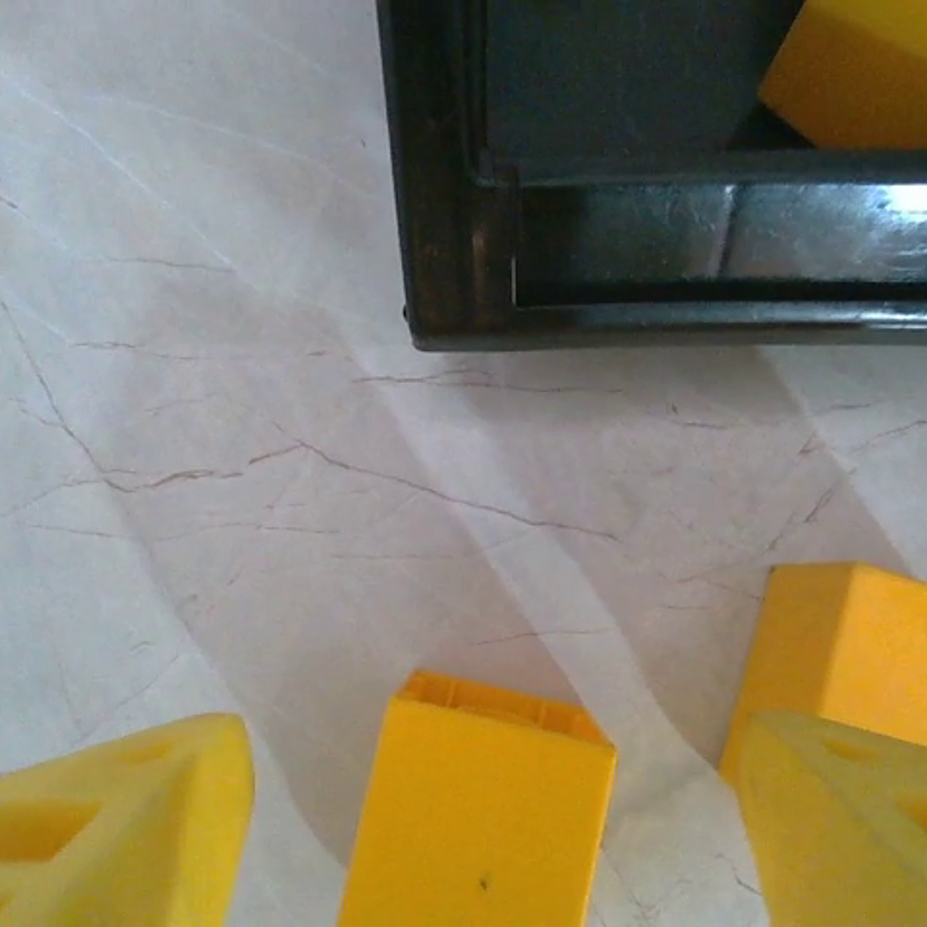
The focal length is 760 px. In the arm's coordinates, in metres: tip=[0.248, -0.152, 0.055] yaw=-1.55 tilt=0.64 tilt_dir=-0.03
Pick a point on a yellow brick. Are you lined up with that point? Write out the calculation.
Yellow brick: at (477, 802)
Where the gripper would land if lowered vertically: (491, 743)
Offset right in the image ≈ -0.002 m
Offset up in the image ≈ -0.008 m
Image right, in the arm's axes = (cos(yaw), sin(yaw)) = (cos(-1.55), sin(-1.55)) = (0.021, -1.000)
Image up, in the arm's axes = (-sin(yaw), cos(yaw)) = (1.000, 0.021)
Move = offset right × image right + offset up × image up = -0.002 × (0.021, -1.000) + (-0.008) × (1.000, 0.021) = (-0.008, 0.002) m
New position = tip + move = (0.248, -0.152) + (-0.008, 0.002) = (0.240, -0.150) m
Length of the move = √((-0.008)² + 0.002²) = 0.008 m
Lined up (within 0.02 m)? 0.008 < 0.02, so yes
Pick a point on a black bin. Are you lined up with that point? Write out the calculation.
Black bin: at (443, 196)
Where the gripper would land if lowered vertically: (491, 743)
Offset right in the image ≈ -0.006 m
Offset up in the image ≈ 0.067 m
Image right, in the arm's axes = (cos(yaw), sin(yaw)) = (cos(-1.55), sin(-1.55)) = (0.021, -1.000)
Image up, in the arm's axes = (-sin(yaw), cos(yaw)) = (1.000, 0.021)
Move = offset right × image right + offset up × image up = -0.006 × (0.021, -1.000) + 0.067 × (1.000, 0.021) = (0.067, 0.007) m
New position = tip + move = (0.248, -0.152) + (0.067, 0.007) = (0.315, -0.145) m
Length of the move = √(0.067² + 0.007²) = 0.067 m
Lined up (within 0.02 m)? 0.067 ≥ 0.02, so no
